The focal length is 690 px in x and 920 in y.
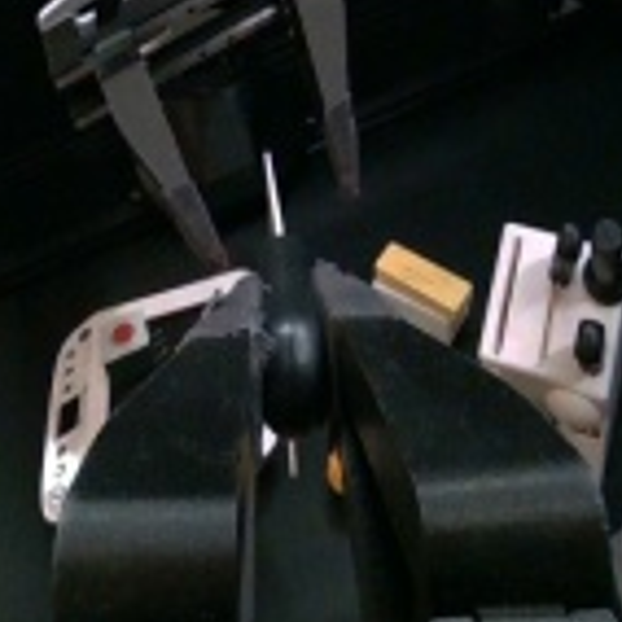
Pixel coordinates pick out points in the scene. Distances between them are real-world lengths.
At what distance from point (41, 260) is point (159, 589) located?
0.659m

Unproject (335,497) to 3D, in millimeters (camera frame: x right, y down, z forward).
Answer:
(16, 99, 504)

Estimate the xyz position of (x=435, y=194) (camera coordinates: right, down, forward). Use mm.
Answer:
(118, -84, 662)

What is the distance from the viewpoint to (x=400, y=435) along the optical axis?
0.087m

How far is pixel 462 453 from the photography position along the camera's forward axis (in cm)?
8.3

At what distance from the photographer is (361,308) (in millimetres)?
121

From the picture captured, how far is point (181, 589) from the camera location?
7.2cm

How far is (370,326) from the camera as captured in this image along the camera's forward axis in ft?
0.374

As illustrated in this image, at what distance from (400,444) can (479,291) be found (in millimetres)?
520

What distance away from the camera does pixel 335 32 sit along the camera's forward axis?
0.294m

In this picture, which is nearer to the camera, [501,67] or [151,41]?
[151,41]

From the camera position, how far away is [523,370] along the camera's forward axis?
411mm

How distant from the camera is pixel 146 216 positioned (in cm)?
68.9

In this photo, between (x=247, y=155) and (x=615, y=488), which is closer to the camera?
(x=615, y=488)

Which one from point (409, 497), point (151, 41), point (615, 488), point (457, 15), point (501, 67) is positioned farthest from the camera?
point (457, 15)

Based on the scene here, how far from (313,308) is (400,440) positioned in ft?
0.146

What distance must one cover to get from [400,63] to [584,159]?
0.760 ft
